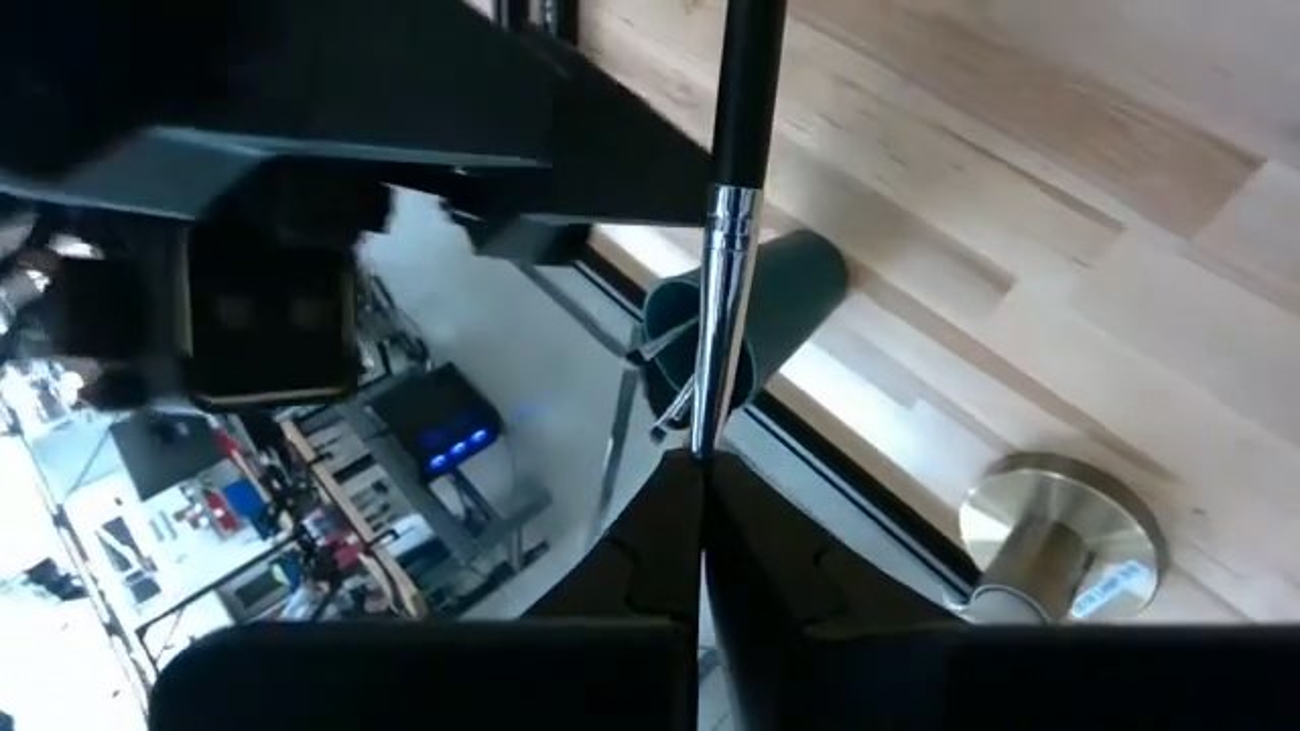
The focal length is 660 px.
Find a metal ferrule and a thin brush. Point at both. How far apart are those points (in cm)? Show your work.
Metal ferrule: at (707, 415), depth ≈ 10.0 cm
Thin brush: at (742, 102), depth ≈ 8.9 cm
Gap across the image ≈ 4.3 cm
Depth gap = 10.0 - 8.9 = 1.1 cm
Total distance = sqrt(gap across the image^2 + depth gap^2) = sqrt(4.3^2 + 1.1^2) = 4.4 cm
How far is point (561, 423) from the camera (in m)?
3.018
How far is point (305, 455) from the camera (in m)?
3.102
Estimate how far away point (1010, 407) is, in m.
0.354
